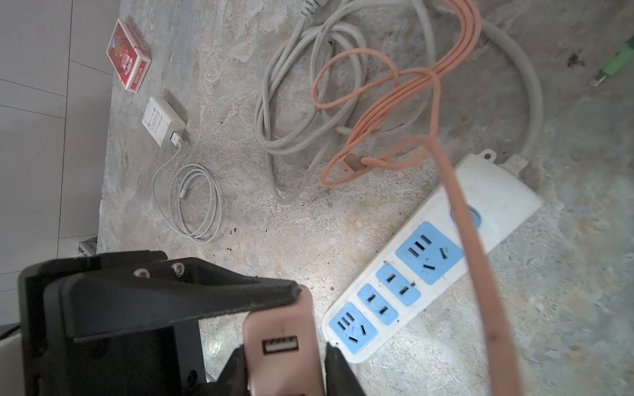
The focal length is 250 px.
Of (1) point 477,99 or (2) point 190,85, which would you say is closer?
(1) point 477,99

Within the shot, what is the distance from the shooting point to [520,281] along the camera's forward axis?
8.13 inches

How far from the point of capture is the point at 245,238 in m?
0.319

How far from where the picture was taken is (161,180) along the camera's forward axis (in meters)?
0.393

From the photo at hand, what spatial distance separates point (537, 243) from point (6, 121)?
2.414ft

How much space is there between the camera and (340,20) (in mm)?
260

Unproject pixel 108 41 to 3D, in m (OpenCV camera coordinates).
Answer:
(-0.417, -0.291, 0.479)

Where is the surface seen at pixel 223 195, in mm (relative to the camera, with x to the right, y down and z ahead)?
(-129, -2, 334)

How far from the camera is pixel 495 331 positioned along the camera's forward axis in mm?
209

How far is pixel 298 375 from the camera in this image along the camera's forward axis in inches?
3.47

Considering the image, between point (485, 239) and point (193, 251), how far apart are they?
0.353 metres

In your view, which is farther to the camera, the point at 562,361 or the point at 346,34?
the point at 346,34

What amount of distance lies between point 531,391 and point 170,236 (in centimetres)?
44.9

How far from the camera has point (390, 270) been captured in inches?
8.56

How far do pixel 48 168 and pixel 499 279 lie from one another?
727 millimetres

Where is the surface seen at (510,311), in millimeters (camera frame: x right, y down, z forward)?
(147, 82, 209)

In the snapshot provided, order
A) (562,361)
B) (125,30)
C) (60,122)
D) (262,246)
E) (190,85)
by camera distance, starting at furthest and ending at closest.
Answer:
1. (60,122)
2. (125,30)
3. (190,85)
4. (262,246)
5. (562,361)

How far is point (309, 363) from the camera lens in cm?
8.9

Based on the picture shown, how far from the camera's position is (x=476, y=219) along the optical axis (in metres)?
0.202

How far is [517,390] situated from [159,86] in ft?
1.761

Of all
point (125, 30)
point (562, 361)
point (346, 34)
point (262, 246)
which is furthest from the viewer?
point (125, 30)

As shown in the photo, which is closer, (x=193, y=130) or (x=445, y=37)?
(x=445, y=37)

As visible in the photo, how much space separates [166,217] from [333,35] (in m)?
0.341
